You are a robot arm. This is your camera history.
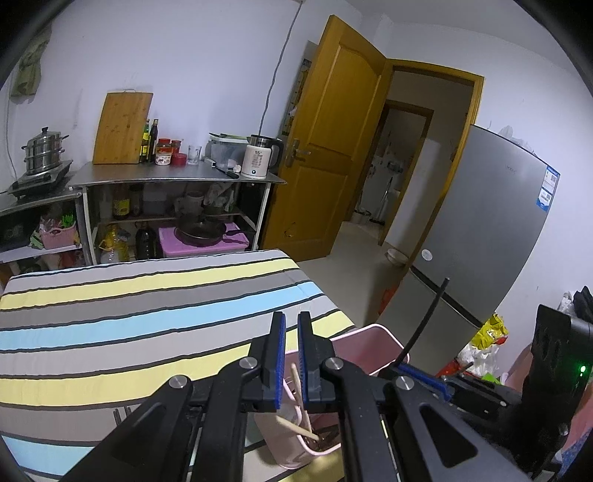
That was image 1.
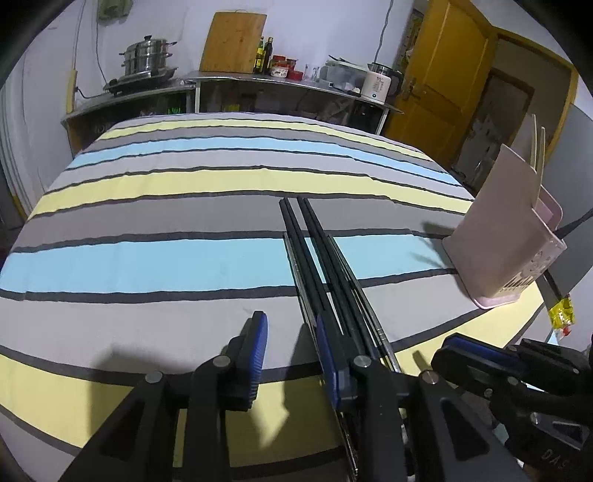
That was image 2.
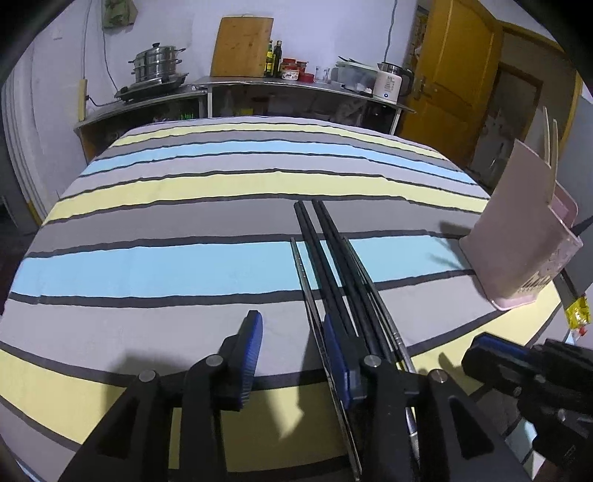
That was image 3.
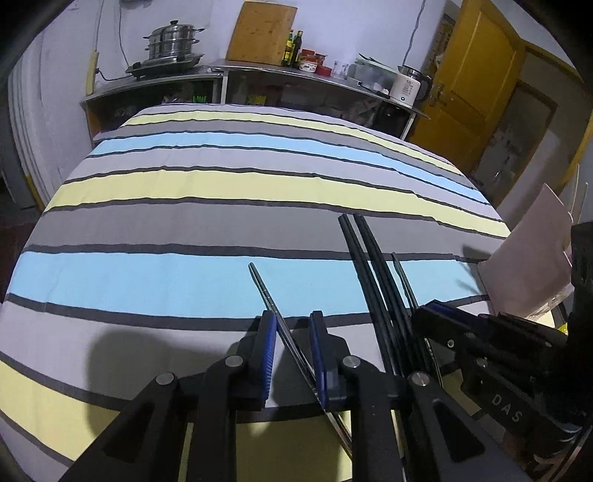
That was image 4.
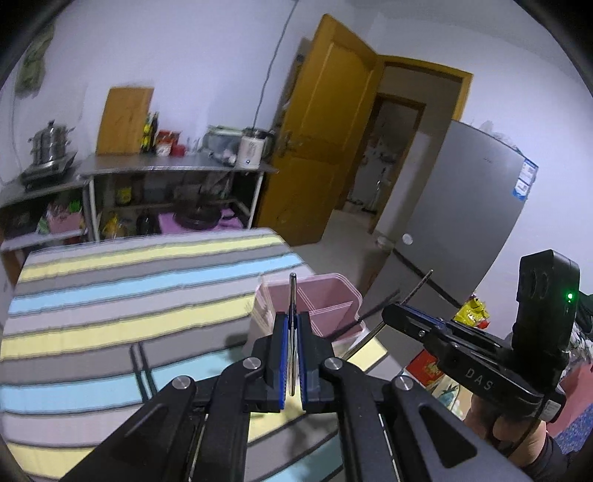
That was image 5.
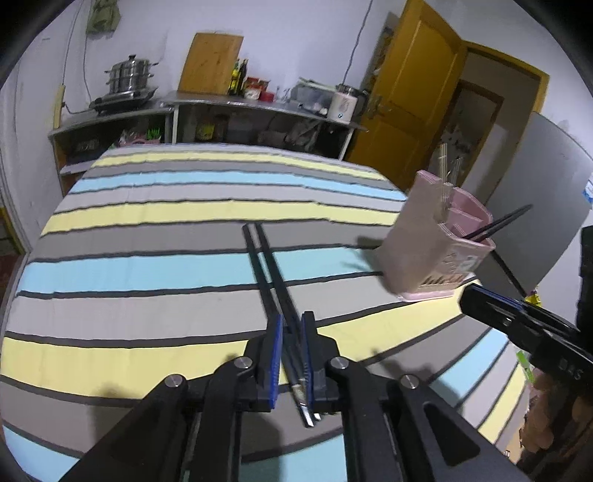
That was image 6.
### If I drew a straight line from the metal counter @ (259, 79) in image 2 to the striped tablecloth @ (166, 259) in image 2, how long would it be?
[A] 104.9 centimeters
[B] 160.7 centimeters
[A] 104.9 centimeters

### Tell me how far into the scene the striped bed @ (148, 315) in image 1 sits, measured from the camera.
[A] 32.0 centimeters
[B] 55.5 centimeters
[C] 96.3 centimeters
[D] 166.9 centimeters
[A] 32.0 centimeters

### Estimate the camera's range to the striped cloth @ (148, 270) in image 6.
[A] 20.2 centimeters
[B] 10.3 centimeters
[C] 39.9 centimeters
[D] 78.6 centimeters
[A] 20.2 centimeters

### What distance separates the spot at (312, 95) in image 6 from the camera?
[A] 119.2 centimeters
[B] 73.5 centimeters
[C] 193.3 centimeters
[A] 119.2 centimeters

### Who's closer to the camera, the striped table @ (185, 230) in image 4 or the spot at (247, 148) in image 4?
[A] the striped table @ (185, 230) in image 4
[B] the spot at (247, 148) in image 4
[A] the striped table @ (185, 230) in image 4

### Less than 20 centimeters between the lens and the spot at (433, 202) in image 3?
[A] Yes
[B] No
[B] No

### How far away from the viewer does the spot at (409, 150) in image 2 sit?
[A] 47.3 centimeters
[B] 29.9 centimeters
[A] 47.3 centimeters

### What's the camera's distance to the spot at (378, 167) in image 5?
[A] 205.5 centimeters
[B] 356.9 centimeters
[B] 356.9 centimeters

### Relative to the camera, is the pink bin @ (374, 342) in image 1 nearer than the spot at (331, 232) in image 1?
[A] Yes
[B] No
[A] Yes

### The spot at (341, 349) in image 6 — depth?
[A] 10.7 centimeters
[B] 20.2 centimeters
[B] 20.2 centimeters

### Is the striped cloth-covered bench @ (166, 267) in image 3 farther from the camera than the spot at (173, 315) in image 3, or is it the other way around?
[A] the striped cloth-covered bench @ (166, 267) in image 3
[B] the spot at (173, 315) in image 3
[A] the striped cloth-covered bench @ (166, 267) in image 3

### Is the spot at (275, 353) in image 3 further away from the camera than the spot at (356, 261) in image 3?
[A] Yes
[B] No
[B] No

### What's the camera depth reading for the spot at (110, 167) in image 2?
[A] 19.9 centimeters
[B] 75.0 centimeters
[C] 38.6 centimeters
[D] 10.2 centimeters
[A] 19.9 centimeters

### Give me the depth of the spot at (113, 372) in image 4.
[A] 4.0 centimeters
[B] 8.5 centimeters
[B] 8.5 centimeters

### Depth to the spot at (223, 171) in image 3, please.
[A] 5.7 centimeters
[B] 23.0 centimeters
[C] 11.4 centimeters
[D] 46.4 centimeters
[B] 23.0 centimeters

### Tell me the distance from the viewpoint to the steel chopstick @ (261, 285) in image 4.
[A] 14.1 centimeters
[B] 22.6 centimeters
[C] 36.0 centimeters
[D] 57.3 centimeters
[A] 14.1 centimeters

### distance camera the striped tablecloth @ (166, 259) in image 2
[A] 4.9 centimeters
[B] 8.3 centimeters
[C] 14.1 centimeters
[C] 14.1 centimeters

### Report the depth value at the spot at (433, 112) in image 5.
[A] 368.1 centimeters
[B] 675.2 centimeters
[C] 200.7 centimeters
[C] 200.7 centimeters

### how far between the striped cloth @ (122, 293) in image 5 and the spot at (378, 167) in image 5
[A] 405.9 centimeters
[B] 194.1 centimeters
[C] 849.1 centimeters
[A] 405.9 centimeters

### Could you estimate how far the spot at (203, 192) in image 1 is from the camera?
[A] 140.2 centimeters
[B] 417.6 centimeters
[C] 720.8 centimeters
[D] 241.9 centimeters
[A] 140.2 centimeters

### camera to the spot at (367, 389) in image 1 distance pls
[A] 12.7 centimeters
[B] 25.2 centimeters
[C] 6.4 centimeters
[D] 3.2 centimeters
[C] 6.4 centimeters

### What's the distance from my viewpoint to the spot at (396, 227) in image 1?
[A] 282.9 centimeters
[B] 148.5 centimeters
[A] 282.9 centimeters

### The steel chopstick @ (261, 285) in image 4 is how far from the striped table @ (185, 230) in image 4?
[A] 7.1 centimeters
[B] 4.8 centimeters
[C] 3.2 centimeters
[A] 7.1 centimeters

